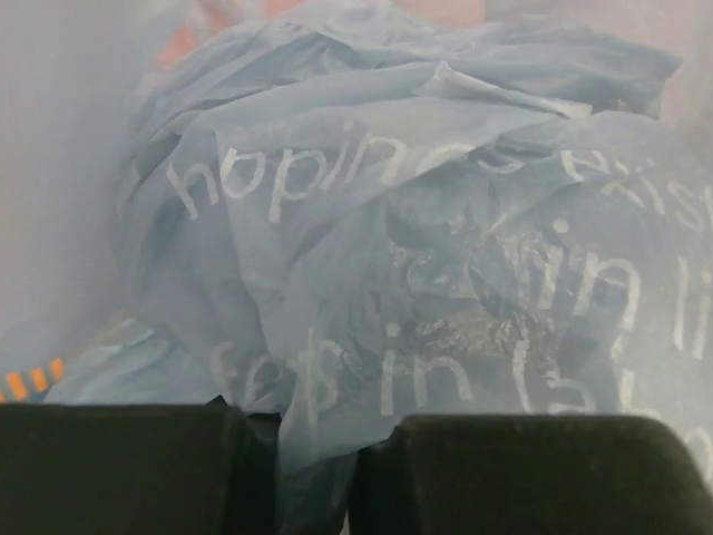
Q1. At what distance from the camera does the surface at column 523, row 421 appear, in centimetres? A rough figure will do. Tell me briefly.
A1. Around 3 centimeters.

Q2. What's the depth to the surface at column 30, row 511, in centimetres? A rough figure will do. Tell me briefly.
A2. Its depth is about 3 centimeters.

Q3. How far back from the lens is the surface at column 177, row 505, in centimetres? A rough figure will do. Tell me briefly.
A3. It's roughly 3 centimeters from the lens.

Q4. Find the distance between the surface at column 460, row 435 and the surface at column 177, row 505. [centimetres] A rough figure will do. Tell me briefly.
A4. Around 2 centimeters.

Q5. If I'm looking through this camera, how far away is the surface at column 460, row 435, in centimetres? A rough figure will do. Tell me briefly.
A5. It's about 3 centimeters away.

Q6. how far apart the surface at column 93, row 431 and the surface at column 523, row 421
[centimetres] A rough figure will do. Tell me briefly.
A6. My estimate is 3 centimeters.

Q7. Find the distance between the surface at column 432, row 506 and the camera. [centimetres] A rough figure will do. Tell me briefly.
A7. Depth: 3 centimeters.

